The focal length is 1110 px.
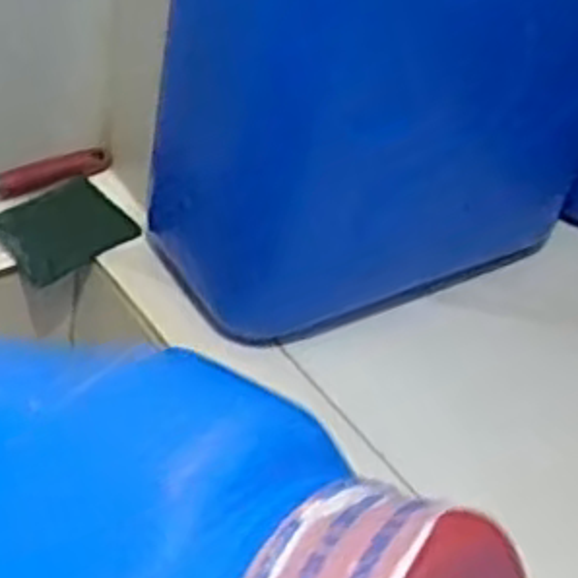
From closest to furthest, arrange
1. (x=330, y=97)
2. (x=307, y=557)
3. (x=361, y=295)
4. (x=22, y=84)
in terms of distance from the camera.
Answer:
(x=307, y=557), (x=330, y=97), (x=361, y=295), (x=22, y=84)

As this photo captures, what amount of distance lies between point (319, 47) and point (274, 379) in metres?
0.245

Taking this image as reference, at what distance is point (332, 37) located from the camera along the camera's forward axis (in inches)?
25.04

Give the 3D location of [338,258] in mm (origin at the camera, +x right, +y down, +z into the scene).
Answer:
(31, -20, 723)

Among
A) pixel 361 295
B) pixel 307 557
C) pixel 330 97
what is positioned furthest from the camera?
pixel 361 295

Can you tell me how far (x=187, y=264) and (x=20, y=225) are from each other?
138 millimetres

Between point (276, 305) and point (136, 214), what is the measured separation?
0.189 m

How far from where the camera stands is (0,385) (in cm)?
27.2

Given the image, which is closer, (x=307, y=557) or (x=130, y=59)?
(x=307, y=557)

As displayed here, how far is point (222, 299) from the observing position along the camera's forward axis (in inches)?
31.01

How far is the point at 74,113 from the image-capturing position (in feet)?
2.849

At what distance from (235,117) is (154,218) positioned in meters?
0.157

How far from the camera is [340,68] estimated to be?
647 mm

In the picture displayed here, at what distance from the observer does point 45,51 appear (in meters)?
0.818

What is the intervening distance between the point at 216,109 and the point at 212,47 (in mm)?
41

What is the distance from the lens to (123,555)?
8.94 inches

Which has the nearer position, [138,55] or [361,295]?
[361,295]

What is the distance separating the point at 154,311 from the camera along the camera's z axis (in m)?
0.816

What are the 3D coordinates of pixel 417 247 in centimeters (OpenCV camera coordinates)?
(8.4, -2.9, 75.1)

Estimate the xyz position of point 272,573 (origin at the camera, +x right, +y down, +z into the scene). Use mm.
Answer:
(-4, 53, 213)

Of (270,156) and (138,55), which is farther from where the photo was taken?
(138,55)

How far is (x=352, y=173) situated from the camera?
2.257 feet
